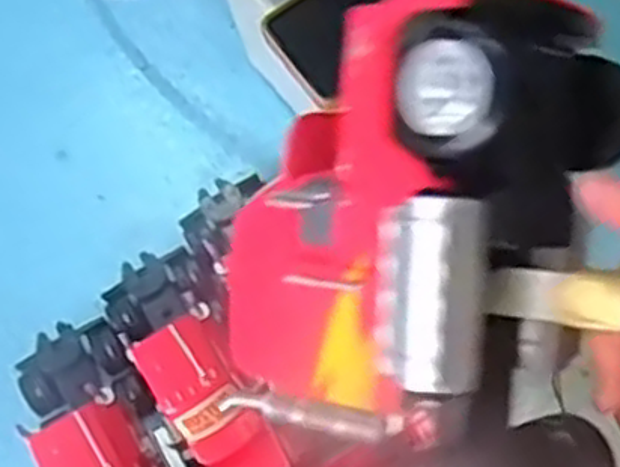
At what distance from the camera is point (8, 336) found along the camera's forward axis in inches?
29.46

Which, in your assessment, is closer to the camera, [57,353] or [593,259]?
[593,259]

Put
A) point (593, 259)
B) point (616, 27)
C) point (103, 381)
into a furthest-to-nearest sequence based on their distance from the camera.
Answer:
point (616, 27), point (103, 381), point (593, 259)

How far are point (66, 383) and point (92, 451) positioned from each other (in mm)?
105

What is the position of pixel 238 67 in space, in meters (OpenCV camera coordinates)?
(-0.057, -0.135, 0.810)

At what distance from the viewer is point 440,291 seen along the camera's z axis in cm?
24.2

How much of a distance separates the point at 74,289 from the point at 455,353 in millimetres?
557

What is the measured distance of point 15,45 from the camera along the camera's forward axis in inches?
34.02

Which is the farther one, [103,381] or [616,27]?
[616,27]

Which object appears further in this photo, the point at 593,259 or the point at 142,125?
the point at 142,125

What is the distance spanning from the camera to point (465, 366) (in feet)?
0.81

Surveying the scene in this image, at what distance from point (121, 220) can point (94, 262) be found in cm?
3.9

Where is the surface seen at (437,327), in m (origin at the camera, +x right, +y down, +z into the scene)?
(0.032, 0.023, 0.242)

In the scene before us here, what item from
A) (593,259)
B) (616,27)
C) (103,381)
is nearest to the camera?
(593,259)

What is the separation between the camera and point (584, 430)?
28.3cm

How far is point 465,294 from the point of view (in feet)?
0.81

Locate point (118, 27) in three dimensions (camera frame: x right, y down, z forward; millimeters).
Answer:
(-159, -172, 852)

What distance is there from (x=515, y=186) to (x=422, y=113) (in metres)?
0.03

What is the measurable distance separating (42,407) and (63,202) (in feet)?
0.56

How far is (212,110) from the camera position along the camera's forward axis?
806mm

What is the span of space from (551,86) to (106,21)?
2.138ft

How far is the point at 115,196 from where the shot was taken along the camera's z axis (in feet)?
2.60

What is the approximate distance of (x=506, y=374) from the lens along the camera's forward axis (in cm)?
28.1
